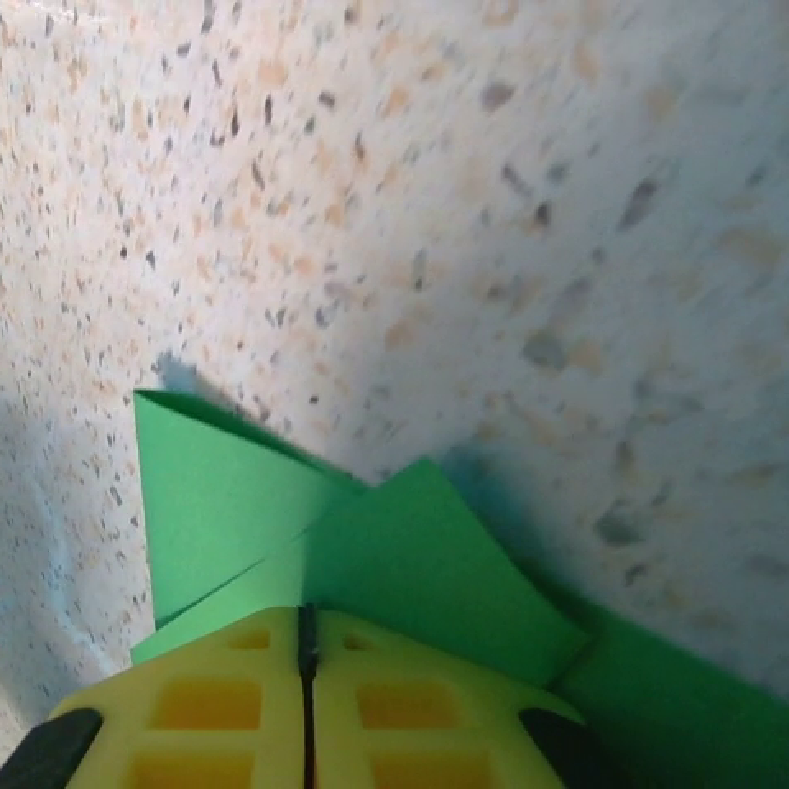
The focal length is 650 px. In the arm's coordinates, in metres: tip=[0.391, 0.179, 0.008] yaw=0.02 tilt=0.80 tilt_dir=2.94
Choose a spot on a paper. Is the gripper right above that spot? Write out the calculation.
Paper: pixel (380, 551)
Where the gripper would land: (319, 633)
Error right in the image ~ 0.011 m
Error up in the image ~ 0.020 m
Image right, in the arm's axes = (cos(yaw), sin(yaw)) = (cos(0.02), sin(0.02)) = (1.000, 0.020)
Image up, in the arm's axes = (-sin(yaw), cos(yaw)) = (-0.020, 1.000)
Move = error right * image right + error up * image up = 0.011 * (1.000, 0.020) + 0.020 * (-0.020, 1.000) = (0.011, 0.020) m
Target = tip + move = (0.391, 0.179) + (0.011, 0.020) = (0.402, 0.199) m
Distance to move = sqrt(0.011**2 + 0.020**2) = 0.023 m
Lined up (within 0.02 m)? 0.023 >= 0.02, so no
